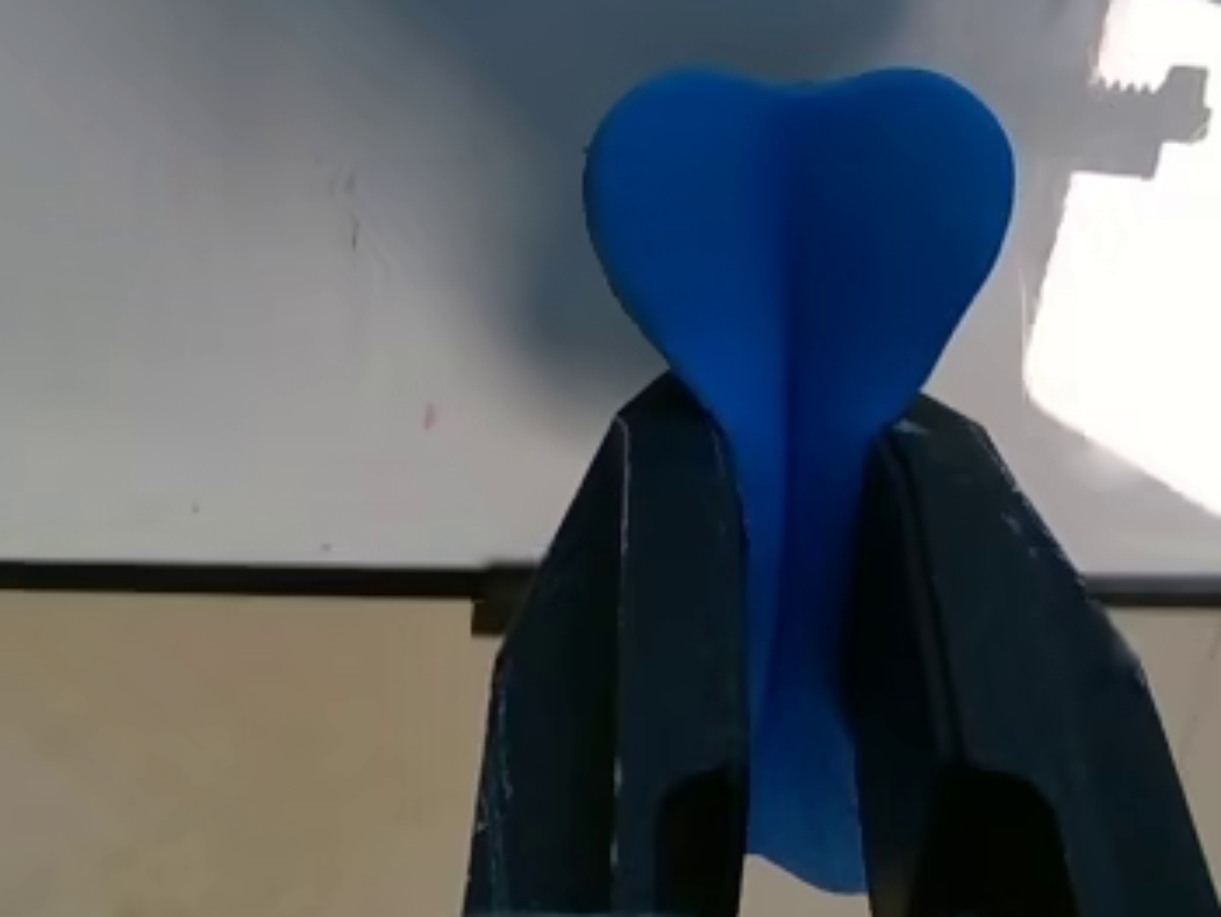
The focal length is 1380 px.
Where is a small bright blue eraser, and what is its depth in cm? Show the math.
Pixel: (797, 273)
Edges: (800, 85), (800, 876)
Apparent span = 876 - 85 = 791 px
Actual span ~ 6.6 cm
Depth = focal length * actual span / apparent span = 1380 * 6.6 / 791 = 11.5 cm
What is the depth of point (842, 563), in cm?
10.7
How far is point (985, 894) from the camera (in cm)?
8.2
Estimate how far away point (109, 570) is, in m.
0.180
